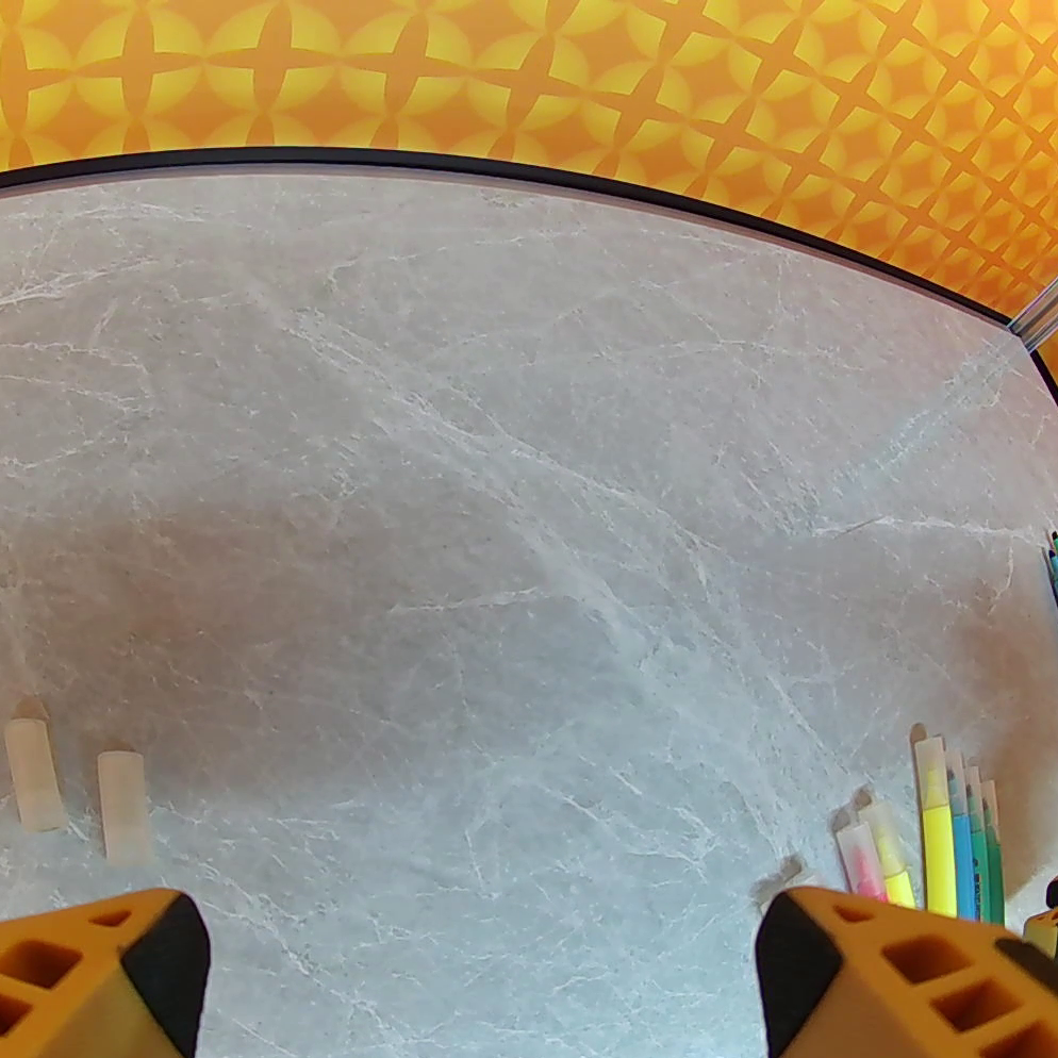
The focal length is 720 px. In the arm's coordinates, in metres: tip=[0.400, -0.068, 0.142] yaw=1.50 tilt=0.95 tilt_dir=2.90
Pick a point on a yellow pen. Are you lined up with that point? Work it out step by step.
Yellow pen: at (933, 800)
Going straight down, the gripper lands at: (331, 897)
Gap right in the picture ≈ 0.275 m
Gap up in the picture ≈ 0.019 m
Picture right, in the arm's axes = (cos(yaw), sin(yaw)) = (cos(1.50), sin(1.50)) = (0.071, 0.997)
Picture up, in the arm's axes = (-sin(yaw), cos(yaw)) = (-0.997, 0.071)
Move = gap right × picture right + gap up × picture up = 0.275 × (0.071, 0.997) + 0.019 × (-0.997, 0.071) = (0.001, 0.276) m
Target = tip + move = (0.400, -0.068) + (0.001, 0.276) = (0.401, 0.208) m
Length of the move = √(0.001² + 0.276²) = 0.276 m
Lined up (within 0.02 m)? 0.276 ≥ 0.02, so no
